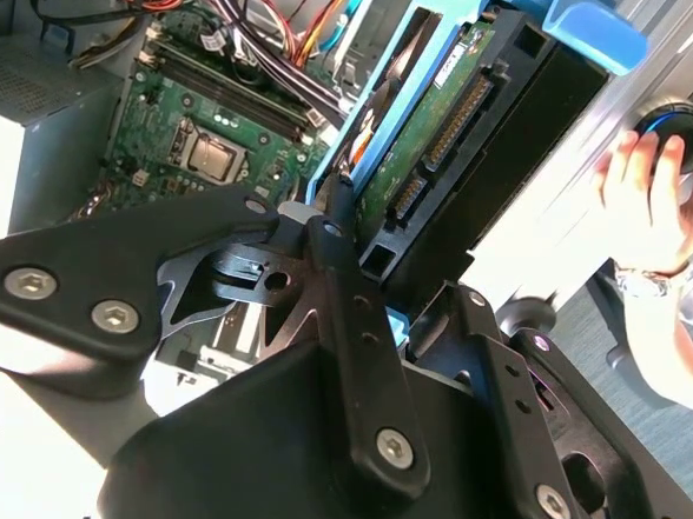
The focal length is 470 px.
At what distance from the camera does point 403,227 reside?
125mm

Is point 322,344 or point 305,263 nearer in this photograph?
point 322,344

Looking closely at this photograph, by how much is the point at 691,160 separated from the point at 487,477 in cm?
44.7

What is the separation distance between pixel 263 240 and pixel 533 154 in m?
0.067

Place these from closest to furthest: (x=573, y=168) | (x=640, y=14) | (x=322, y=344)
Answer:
(x=322, y=344)
(x=640, y=14)
(x=573, y=168)

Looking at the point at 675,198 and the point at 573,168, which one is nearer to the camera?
the point at 675,198

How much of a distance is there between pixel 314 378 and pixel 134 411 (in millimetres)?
28

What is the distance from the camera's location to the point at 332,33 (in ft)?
1.112

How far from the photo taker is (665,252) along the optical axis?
44.6 centimetres

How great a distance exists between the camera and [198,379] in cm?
38.2

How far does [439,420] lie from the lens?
8.3 centimetres

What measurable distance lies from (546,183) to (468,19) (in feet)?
1.278

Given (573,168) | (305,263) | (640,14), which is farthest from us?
(573,168)

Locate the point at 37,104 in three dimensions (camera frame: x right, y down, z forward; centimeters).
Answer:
(-21.2, -10.7, 31.4)

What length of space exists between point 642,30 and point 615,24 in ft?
1.294

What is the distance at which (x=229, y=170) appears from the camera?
0.443 meters

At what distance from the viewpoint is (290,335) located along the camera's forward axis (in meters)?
0.102

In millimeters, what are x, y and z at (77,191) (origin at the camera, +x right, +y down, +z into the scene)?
(-250, -64, 427)

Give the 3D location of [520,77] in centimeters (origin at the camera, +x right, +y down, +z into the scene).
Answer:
(3.9, -4.1, 10.4)

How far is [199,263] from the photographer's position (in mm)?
98

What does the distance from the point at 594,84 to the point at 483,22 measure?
1.28 inches

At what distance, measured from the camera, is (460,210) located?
0.120 m

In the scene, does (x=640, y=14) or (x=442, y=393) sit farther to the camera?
(x=640, y=14)
